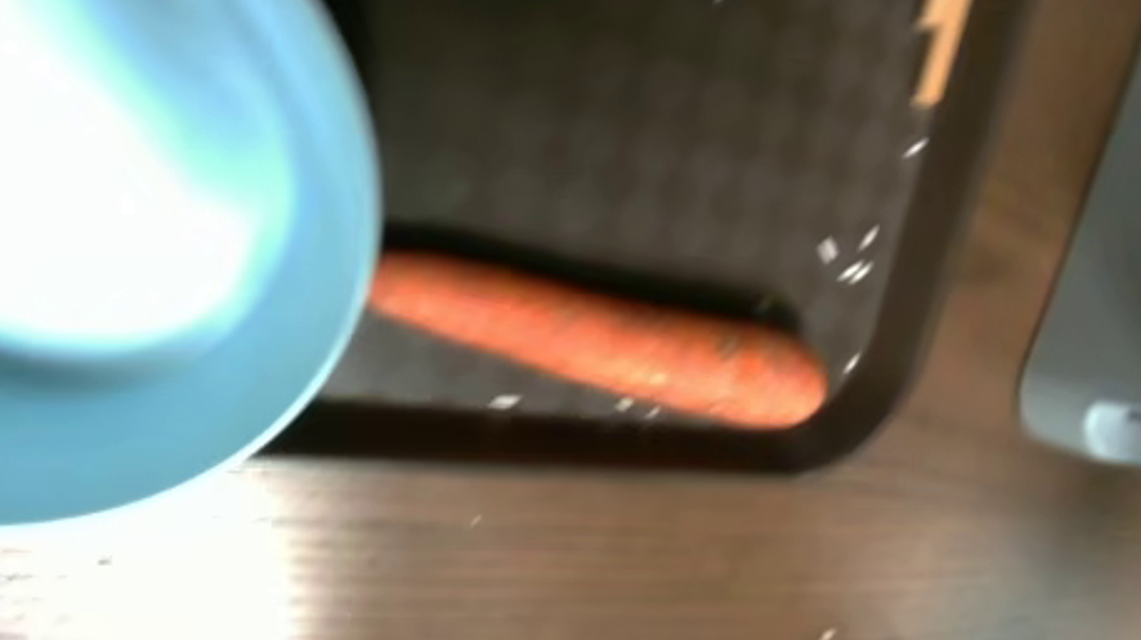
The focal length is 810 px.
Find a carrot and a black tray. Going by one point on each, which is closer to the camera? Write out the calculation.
Carrot: at (723, 369), depth ≈ 21.7 cm
Black tray: at (402, 16), depth ≈ 18.0 cm
Depths: 18.0 < 21.7
Answer: black tray
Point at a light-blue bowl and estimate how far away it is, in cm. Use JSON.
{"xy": [13, 444], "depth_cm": 15.4}
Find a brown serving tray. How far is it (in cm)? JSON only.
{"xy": [362, 422], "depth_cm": 20.4}
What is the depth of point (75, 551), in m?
0.189
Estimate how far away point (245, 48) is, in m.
0.168
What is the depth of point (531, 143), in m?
0.202
